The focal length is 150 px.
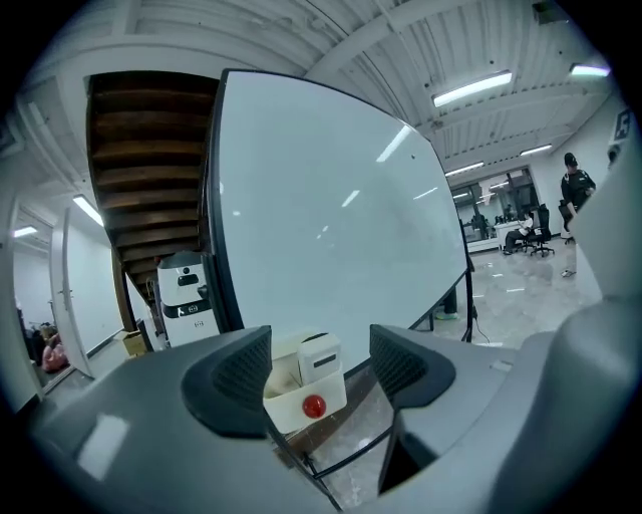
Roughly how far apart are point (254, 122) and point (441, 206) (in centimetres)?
84.8

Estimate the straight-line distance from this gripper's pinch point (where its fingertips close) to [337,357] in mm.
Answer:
113

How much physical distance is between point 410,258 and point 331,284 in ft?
0.981

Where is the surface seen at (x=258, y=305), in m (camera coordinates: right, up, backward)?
(-0.108, -0.090, -0.245)

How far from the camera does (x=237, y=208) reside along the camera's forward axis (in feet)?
0.803

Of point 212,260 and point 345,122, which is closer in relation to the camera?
point 212,260

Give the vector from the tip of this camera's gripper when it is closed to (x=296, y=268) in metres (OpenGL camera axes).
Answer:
(-0.053, 0.026, -0.173)

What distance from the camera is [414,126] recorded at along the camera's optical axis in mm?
1878

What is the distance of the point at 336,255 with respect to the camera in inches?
12.73

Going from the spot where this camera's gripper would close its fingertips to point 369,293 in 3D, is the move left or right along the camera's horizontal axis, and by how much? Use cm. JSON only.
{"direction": "right", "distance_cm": 11.2}

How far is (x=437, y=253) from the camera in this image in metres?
0.536

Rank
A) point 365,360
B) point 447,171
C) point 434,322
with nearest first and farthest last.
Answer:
point 365,360 < point 434,322 < point 447,171

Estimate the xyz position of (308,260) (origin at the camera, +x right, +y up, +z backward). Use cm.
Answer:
(-2.3, -1.2, -29.5)

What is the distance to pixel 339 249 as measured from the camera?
0.328 meters

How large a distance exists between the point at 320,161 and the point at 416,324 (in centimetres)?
56.8

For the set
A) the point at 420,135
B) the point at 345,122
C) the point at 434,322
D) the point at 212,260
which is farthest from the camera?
the point at 434,322

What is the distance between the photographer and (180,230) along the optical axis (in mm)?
1611

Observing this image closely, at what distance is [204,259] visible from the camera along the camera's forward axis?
0.672 feet

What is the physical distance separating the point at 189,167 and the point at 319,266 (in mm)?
1966

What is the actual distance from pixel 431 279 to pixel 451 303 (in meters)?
1.582

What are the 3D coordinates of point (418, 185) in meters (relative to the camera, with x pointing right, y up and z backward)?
(0.409, 0.288, -0.534)

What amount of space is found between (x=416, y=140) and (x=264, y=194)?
2.941ft

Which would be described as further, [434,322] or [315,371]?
[434,322]

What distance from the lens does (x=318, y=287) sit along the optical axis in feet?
0.976

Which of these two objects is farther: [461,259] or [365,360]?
[461,259]

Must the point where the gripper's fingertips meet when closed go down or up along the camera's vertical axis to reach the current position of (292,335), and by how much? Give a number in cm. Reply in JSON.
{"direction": "down", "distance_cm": 10.1}

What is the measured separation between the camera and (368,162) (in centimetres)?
40.8
